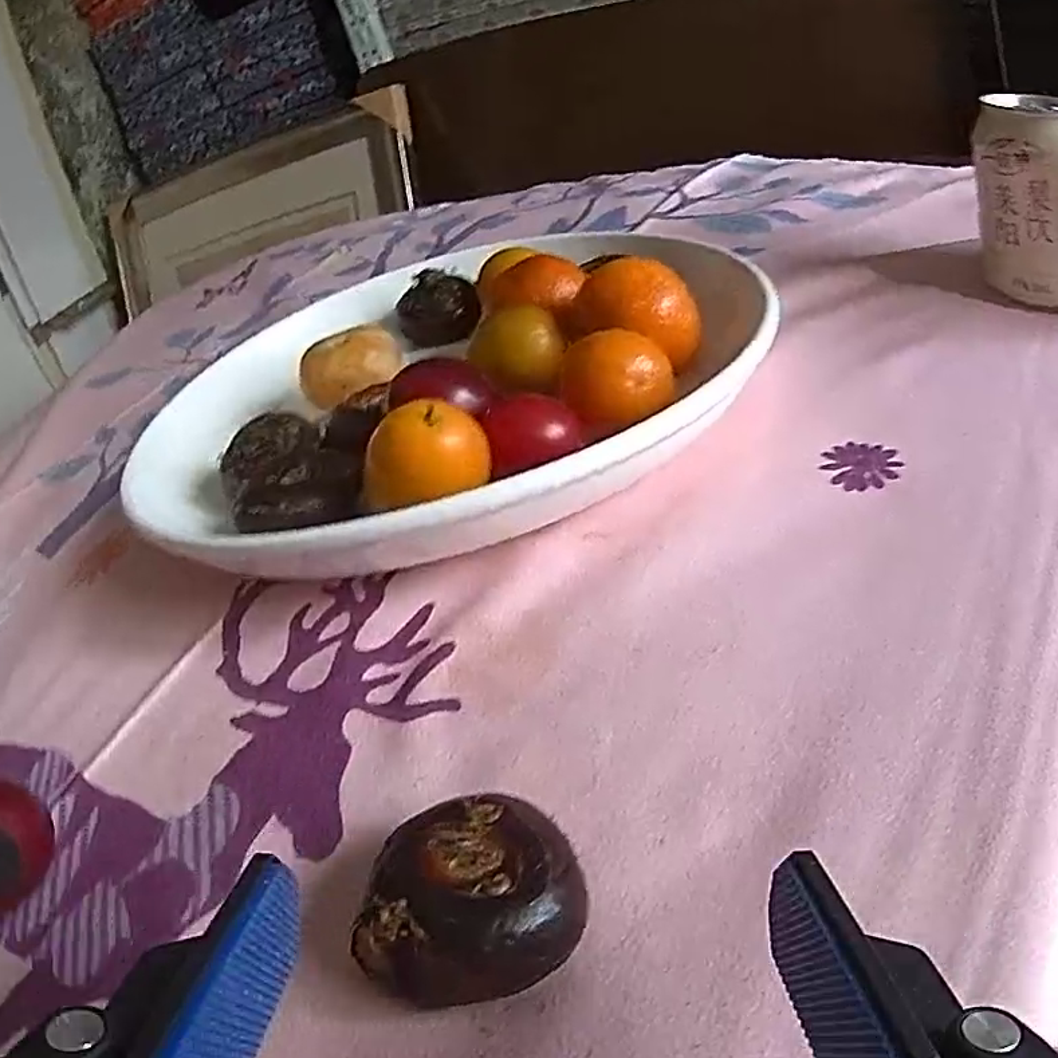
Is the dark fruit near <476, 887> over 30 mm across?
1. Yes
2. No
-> 1
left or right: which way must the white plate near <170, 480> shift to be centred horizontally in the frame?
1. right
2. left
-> 1
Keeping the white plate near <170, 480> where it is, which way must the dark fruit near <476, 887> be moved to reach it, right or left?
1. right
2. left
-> 2
